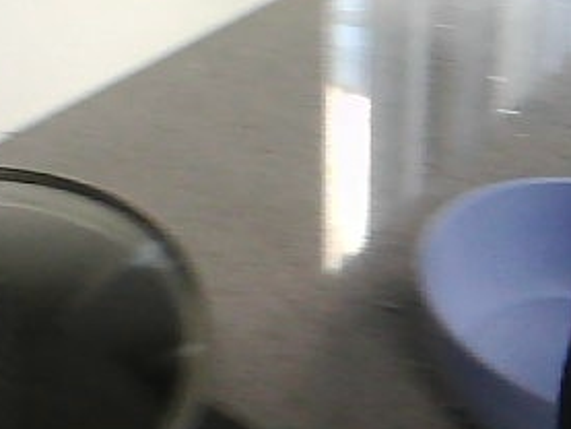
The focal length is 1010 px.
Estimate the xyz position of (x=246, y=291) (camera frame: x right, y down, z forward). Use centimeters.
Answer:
(-2.0, 3.8, 52.2)

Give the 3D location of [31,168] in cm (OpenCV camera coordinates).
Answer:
(-14.9, -2.8, 60.4)

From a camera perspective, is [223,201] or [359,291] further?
[223,201]

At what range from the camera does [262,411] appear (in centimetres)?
45.6

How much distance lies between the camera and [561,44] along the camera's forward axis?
2.457 ft

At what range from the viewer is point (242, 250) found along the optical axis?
549 mm

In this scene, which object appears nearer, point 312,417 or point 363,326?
point 312,417

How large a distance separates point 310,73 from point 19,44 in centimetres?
20.1

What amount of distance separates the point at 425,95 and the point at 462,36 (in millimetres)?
96

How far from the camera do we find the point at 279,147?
2.065 ft

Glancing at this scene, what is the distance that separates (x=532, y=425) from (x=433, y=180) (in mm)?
231

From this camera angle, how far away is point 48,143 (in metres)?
0.62

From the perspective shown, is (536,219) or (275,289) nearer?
(536,219)

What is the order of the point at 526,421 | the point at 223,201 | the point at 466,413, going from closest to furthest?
1. the point at 526,421
2. the point at 466,413
3. the point at 223,201

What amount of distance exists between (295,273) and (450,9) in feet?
1.14

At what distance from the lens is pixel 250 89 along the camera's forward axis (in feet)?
2.24

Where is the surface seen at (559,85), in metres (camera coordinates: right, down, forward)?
(0.190, -0.089, 0.698)

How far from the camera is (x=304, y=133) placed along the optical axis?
0.65m

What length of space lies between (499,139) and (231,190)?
6.97 inches

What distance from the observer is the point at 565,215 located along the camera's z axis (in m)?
0.47

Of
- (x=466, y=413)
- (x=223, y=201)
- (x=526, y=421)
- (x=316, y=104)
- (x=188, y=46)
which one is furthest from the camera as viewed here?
(x=188, y=46)

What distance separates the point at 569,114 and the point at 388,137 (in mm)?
126

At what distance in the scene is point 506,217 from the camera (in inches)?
18.37
